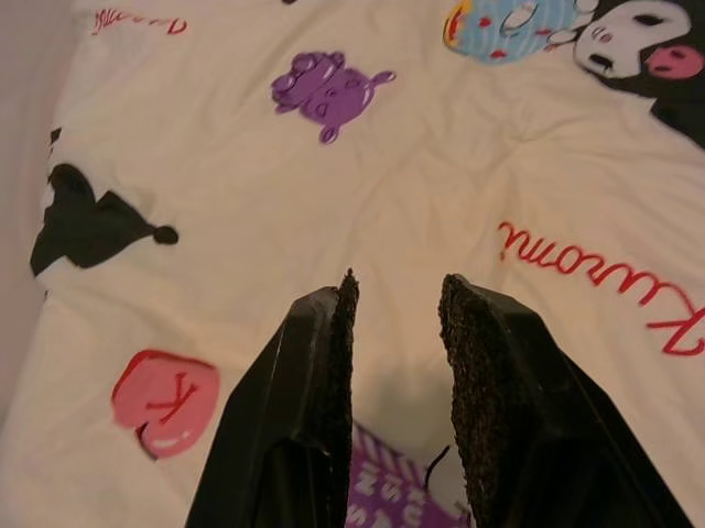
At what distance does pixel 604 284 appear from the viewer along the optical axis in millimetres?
283

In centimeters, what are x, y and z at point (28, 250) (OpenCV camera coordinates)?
(-31.7, -0.9, 43.2)

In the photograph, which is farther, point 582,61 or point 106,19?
point 106,19

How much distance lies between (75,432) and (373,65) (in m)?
0.38

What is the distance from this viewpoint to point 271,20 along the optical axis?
466 millimetres

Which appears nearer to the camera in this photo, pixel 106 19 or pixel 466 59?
pixel 466 59

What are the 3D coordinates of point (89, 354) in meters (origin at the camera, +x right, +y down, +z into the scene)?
(-0.185, 0.067, 0.311)

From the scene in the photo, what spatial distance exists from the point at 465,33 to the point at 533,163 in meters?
0.17

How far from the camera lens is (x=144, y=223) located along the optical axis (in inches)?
14.28

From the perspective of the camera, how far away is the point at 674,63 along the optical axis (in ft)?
1.16

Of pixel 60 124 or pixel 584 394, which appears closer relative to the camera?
pixel 584 394

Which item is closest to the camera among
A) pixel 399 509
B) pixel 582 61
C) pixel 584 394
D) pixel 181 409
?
pixel 584 394

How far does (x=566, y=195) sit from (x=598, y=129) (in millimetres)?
67

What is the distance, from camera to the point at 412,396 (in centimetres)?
26.5

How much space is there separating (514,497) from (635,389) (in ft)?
0.76

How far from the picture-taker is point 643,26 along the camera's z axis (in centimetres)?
37.9

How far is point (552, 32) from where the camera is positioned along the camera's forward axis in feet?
1.31

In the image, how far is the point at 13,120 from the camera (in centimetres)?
53.5

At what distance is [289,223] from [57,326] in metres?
0.18

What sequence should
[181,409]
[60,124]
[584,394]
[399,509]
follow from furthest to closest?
[60,124]
[181,409]
[399,509]
[584,394]

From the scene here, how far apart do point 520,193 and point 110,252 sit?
1.049 ft

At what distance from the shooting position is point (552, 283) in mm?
290

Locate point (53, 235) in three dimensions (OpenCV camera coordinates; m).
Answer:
(-0.253, -0.020, 0.373)
